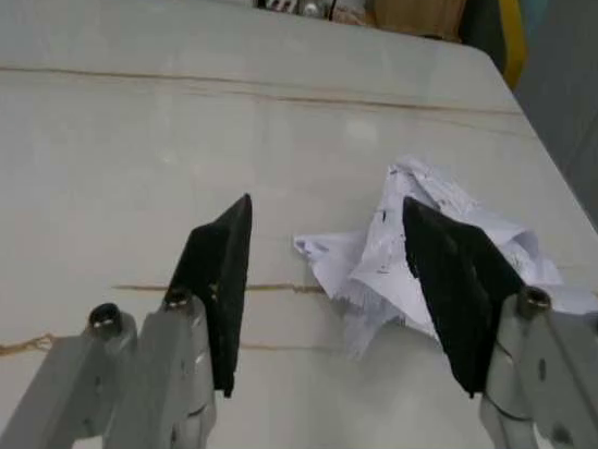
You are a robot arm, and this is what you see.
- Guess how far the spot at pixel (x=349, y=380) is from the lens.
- approx. 6.9 inches
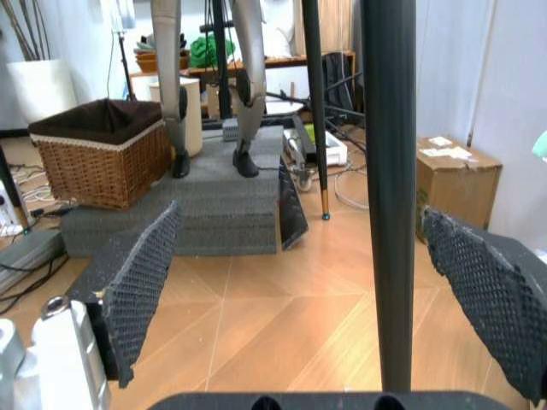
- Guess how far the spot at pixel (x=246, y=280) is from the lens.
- approx. 32.2 inches
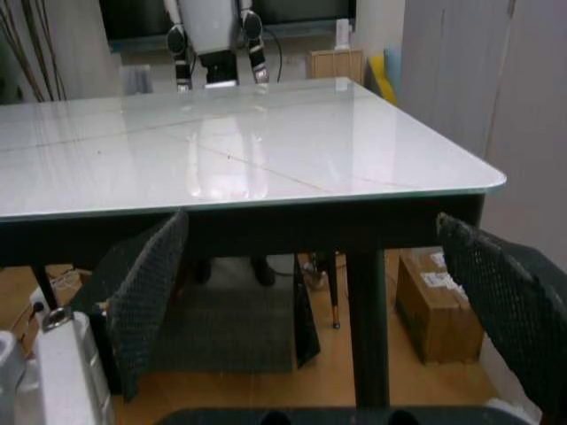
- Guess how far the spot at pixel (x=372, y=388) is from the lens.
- approx. 14.4 inches
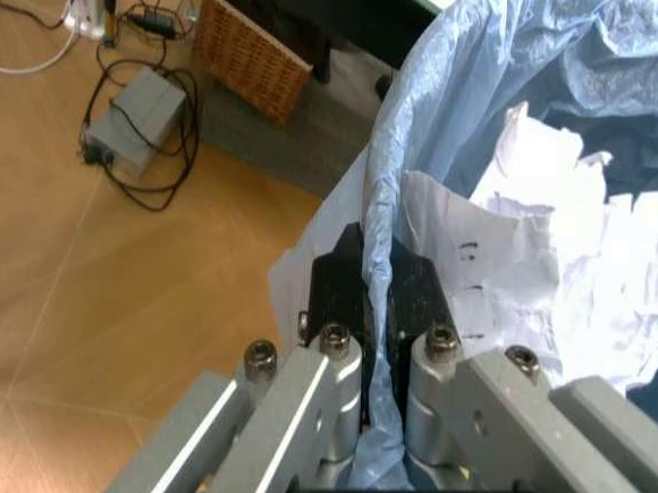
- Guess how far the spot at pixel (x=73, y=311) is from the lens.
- approx. 29.4 inches
